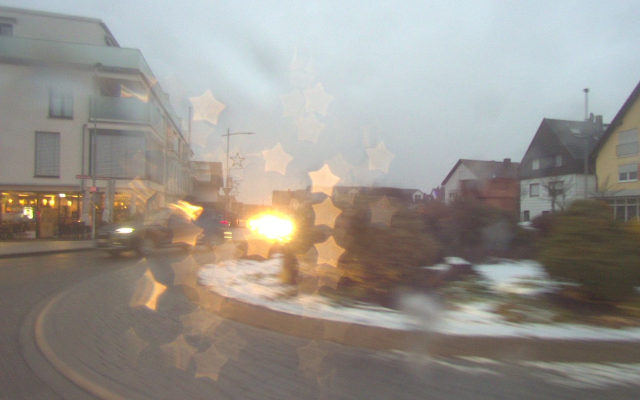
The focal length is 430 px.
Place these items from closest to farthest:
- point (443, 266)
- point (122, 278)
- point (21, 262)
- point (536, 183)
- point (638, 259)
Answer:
point (638, 259), point (443, 266), point (122, 278), point (21, 262), point (536, 183)

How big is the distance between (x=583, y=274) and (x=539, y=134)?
48.4 meters

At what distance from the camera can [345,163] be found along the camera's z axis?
21.7ft

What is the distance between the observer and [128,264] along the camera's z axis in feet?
42.3

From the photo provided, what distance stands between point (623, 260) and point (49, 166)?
27350mm

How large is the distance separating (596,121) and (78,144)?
49.8 m

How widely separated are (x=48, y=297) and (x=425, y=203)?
288 inches

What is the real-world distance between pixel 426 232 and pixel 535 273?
2.17 m

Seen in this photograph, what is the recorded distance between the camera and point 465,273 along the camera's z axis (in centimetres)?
638

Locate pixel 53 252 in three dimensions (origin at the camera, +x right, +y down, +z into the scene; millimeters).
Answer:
(-9810, 1887, 16689)

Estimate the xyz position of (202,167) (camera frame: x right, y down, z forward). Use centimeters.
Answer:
(-1986, -545, 7532)

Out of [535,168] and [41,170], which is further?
[535,168]

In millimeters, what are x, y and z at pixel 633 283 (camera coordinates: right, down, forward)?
(3338, 866, 4361)

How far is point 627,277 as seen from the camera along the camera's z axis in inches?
170

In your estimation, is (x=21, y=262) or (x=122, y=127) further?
(x=122, y=127)

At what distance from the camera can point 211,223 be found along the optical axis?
16467 mm

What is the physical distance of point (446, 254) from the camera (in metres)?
8.30

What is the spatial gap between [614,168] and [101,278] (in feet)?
132

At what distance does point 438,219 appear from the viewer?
8844mm

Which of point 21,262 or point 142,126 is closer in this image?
point 21,262

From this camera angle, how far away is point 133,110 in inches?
1007

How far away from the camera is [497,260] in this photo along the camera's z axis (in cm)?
840

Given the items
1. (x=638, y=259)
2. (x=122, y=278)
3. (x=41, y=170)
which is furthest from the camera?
(x=41, y=170)
